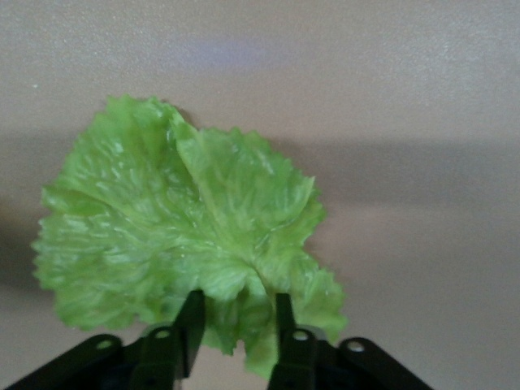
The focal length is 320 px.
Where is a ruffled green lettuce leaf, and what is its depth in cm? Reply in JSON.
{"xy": [186, 236], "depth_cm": 13.7}
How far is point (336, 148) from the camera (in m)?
0.145
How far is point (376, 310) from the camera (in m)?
0.170
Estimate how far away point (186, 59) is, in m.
0.133
